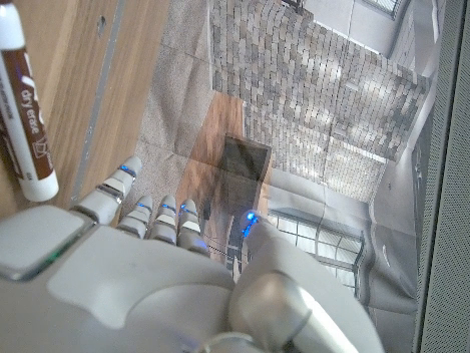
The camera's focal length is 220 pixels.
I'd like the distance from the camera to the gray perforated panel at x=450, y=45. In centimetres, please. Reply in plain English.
That's 124.4 centimeters.

